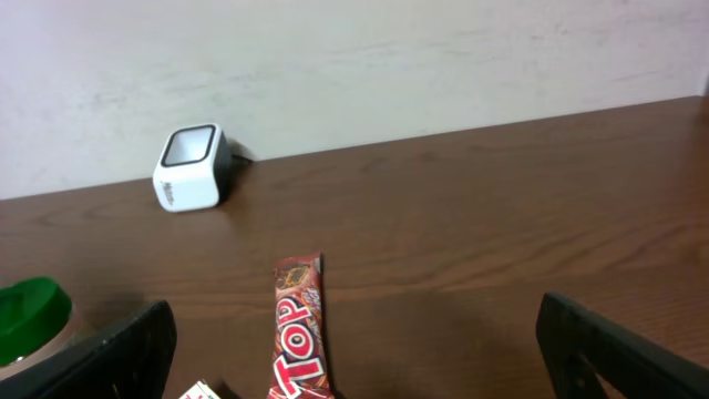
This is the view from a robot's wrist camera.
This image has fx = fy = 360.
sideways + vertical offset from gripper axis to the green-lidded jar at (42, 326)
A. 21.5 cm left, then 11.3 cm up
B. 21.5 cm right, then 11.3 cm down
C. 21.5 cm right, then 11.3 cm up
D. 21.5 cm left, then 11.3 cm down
D
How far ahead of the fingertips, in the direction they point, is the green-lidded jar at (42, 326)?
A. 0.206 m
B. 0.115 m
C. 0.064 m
B
